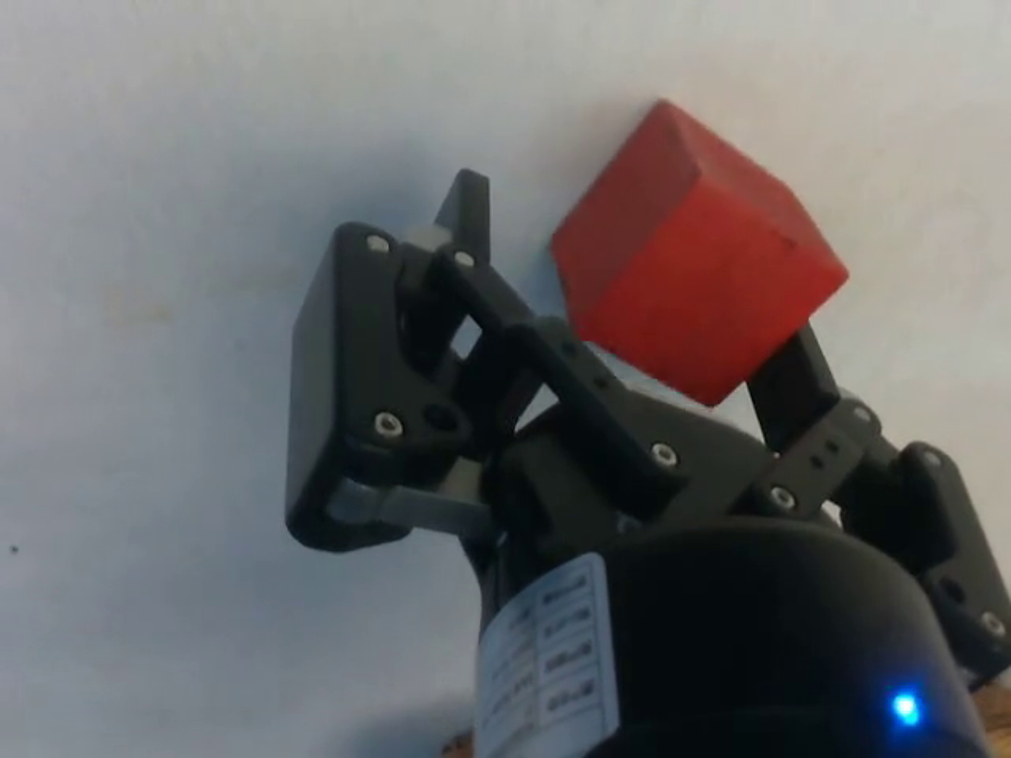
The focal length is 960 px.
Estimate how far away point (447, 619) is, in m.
0.375
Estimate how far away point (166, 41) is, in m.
0.236
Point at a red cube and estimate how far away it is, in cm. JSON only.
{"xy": [692, 261], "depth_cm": 22.2}
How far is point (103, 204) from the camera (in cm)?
26.0
